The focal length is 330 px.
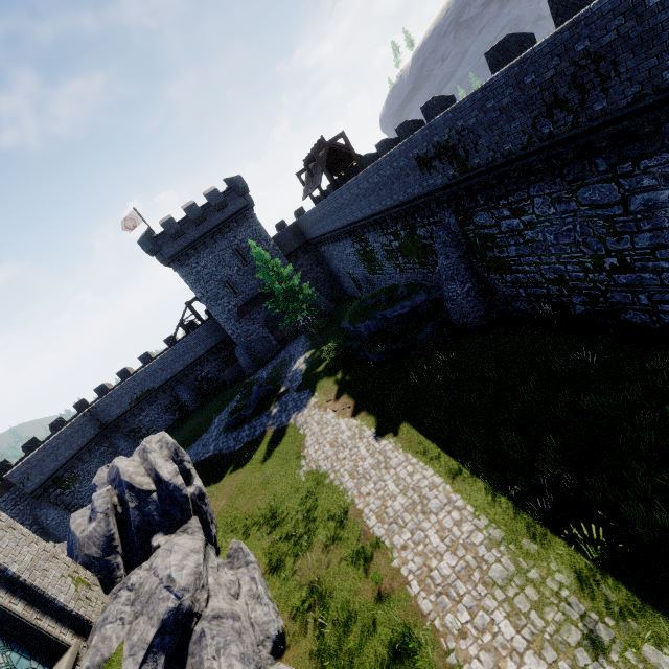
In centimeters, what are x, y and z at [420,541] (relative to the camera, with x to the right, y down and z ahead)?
(271, 653, 1052)

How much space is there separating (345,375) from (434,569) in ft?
46.7

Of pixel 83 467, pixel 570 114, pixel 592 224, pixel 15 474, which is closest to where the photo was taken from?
pixel 570 114

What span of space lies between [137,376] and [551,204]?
39.5 meters

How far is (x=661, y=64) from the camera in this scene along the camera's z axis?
738cm

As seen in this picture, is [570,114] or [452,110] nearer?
[570,114]

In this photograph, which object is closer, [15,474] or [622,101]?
[622,101]

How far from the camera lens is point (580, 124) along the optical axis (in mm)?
9352

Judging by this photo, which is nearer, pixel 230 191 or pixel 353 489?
pixel 353 489

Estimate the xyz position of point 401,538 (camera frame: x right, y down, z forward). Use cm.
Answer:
(221, 670, 1096)

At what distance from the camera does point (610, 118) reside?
8.66 m

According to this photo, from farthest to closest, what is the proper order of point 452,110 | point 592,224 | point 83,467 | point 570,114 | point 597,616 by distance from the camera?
1. point 83,467
2. point 452,110
3. point 592,224
4. point 570,114
5. point 597,616

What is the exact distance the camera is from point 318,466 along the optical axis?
16484 mm

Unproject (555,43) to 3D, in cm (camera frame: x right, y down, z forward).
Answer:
(571, -752, 864)

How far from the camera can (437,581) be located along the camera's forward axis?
934 centimetres

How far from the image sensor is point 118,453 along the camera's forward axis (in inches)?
1453

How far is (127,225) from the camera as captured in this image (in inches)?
1457

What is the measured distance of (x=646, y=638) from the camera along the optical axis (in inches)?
255

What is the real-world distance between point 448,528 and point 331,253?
99.4 ft

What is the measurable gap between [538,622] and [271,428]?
17.8m

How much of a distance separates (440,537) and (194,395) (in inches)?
1351

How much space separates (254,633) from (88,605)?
188 inches

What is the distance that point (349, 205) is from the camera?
2430 centimetres
